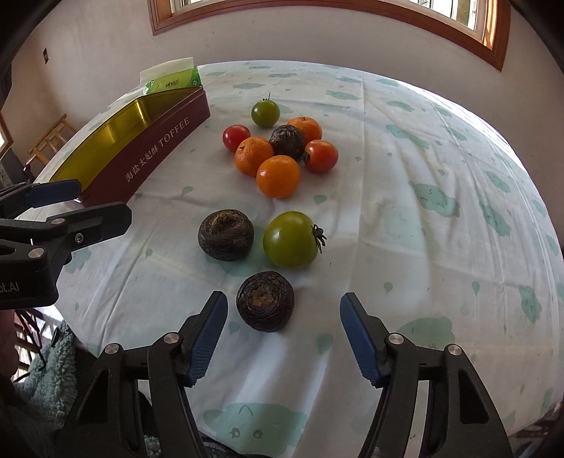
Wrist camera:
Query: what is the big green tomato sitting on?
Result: the big green tomato is on the tablecloth that covers the table.
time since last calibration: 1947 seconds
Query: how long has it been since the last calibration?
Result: it's been 1947 seconds since the last calibration.
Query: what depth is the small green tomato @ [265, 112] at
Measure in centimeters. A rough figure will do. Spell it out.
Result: twenty-three centimetres
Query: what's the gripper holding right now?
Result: nothing, its jaws are open
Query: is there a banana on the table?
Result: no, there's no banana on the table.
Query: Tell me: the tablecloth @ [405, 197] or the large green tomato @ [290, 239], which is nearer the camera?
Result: the large green tomato
